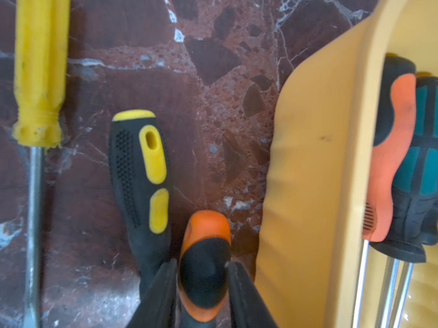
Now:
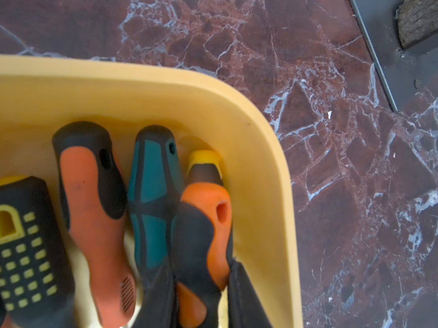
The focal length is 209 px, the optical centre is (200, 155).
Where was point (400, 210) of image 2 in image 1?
out of view
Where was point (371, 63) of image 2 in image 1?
out of view
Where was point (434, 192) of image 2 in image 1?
out of view
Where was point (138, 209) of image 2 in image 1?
[424, 142]
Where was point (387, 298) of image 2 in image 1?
out of view
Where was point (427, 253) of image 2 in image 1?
out of view
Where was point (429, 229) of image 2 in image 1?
out of view
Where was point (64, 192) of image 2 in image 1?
[392, 113]
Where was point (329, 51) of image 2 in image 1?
out of view
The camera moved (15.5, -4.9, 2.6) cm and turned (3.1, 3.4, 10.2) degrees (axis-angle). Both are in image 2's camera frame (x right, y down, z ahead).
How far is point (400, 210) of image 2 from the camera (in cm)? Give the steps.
Same point in image 1: out of view, so can't triangulate
Depth ≈ 22.9 cm
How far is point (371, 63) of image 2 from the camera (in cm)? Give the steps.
Same point in image 1: out of view, so can't triangulate
Depth ≈ 22.2 cm
